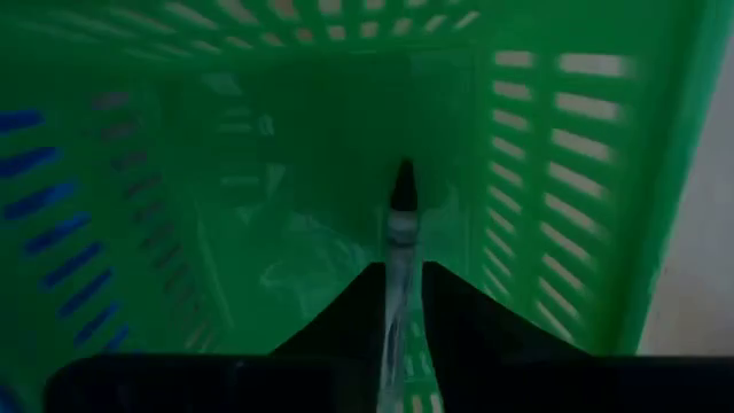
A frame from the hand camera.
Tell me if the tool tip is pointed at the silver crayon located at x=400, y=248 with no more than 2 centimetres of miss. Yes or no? yes
